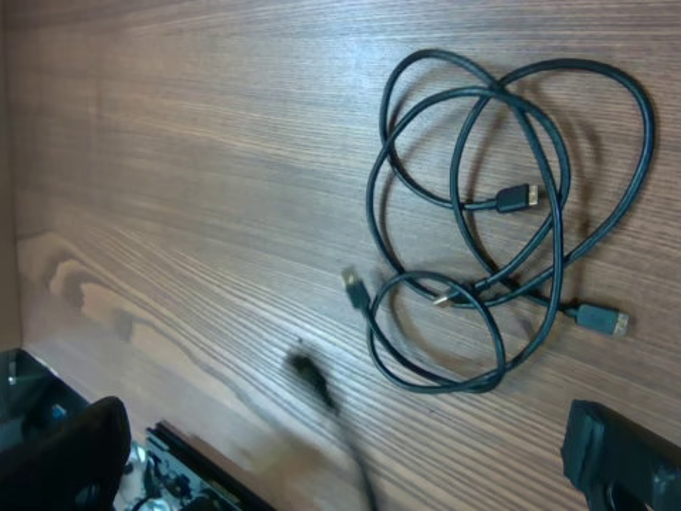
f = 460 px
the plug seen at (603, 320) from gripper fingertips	22.6 cm
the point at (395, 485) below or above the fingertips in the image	below
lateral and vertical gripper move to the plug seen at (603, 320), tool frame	right 14.5 cm, then down 7.5 cm
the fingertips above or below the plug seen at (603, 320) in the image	below
